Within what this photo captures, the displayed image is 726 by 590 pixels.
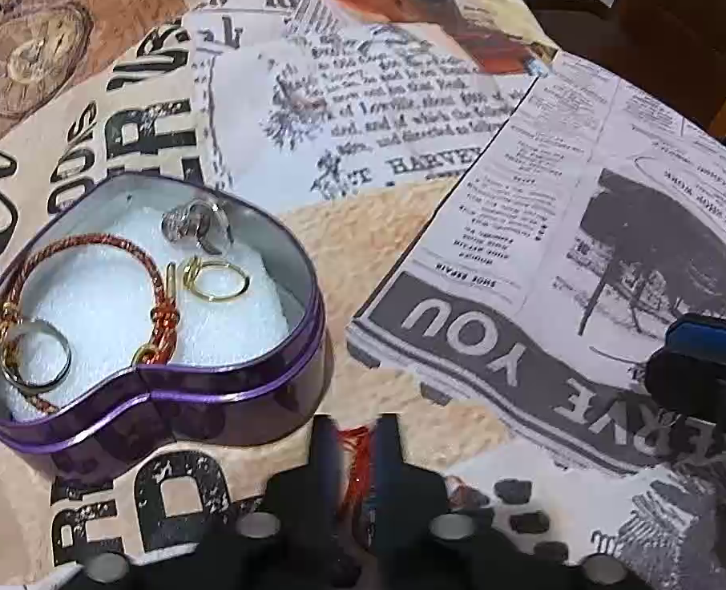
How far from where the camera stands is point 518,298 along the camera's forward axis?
161 millimetres

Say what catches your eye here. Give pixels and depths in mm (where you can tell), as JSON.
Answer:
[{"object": "red braided bracelet", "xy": [153, 272]}, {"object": "gold ring", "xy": [221, 281]}, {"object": "red string bracelet", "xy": [360, 460]}, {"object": "purple heart-shaped tin", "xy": [165, 424], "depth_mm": 117}, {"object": "silver ring", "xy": [41, 352]}]

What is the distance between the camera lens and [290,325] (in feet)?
0.406

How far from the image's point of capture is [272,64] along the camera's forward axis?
8.96 inches

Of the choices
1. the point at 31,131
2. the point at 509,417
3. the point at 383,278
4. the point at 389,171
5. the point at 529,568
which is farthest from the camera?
the point at 31,131

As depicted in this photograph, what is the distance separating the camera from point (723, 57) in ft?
4.181

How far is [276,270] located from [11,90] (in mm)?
398

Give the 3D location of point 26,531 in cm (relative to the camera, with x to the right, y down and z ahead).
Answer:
(-10.1, 7.1, 11.0)

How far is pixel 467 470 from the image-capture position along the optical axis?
125 millimetres

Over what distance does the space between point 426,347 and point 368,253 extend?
0.043m

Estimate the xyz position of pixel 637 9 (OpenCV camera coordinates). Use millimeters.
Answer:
(1125, -1176, 1539)

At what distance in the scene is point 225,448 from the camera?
127 millimetres

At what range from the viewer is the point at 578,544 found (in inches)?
4.30

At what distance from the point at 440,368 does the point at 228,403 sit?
0.211 ft

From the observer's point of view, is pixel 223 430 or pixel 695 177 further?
pixel 695 177

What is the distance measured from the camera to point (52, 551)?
100 millimetres

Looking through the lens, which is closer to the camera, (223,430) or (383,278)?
(223,430)

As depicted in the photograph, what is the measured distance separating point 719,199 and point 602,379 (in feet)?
0.467
